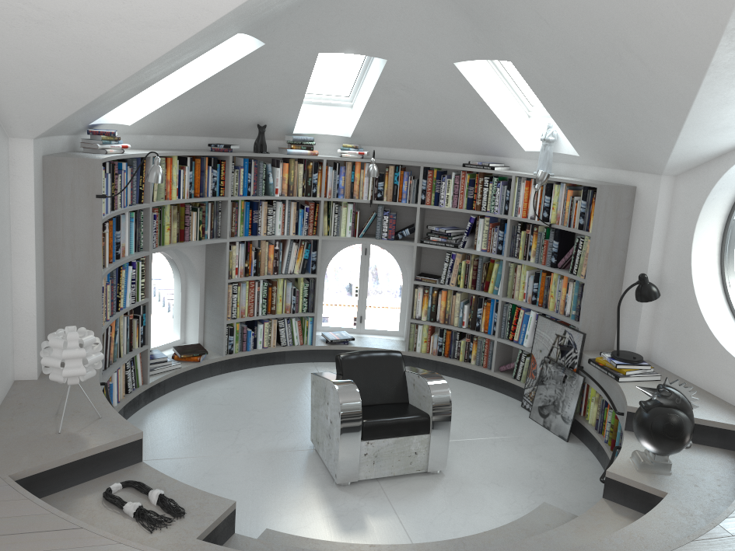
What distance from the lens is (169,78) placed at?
5.20m

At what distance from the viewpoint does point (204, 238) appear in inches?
241

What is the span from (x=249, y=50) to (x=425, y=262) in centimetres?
289

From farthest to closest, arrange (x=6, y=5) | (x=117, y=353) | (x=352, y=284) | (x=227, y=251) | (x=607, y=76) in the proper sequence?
(x=352, y=284) > (x=227, y=251) > (x=117, y=353) > (x=607, y=76) > (x=6, y=5)

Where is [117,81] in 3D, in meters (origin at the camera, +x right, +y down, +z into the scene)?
(-1.21, -0.94, 3.32)

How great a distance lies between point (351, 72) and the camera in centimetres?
1900

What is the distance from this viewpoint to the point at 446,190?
653cm

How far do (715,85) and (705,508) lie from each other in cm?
225

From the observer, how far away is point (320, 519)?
14.0 feet

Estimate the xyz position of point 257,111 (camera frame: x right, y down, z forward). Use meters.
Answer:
(-0.97, -1.45, 6.06)

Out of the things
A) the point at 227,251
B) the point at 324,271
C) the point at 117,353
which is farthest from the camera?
the point at 324,271

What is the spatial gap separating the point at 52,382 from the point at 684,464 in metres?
3.87

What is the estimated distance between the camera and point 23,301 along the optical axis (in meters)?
4.18

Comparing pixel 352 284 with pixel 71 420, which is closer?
pixel 71 420

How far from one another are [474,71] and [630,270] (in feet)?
6.74

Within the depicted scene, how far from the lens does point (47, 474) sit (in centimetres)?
336

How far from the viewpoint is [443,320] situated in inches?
267

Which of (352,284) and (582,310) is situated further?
(352,284)

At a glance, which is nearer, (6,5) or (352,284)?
(6,5)

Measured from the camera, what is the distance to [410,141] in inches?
265

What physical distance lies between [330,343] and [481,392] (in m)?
1.58

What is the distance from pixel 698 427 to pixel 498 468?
139 cm

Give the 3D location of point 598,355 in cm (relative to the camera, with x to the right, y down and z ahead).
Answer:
(186, 64, 556)
